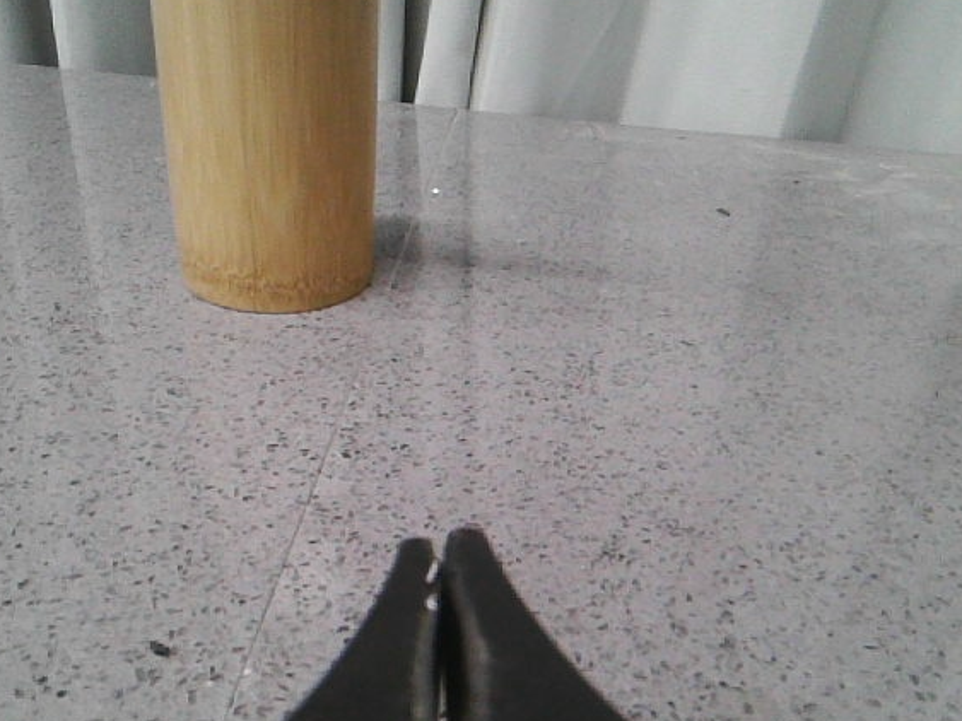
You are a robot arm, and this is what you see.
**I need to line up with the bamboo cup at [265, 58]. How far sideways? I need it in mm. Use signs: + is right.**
-58

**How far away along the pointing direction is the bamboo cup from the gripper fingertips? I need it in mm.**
197

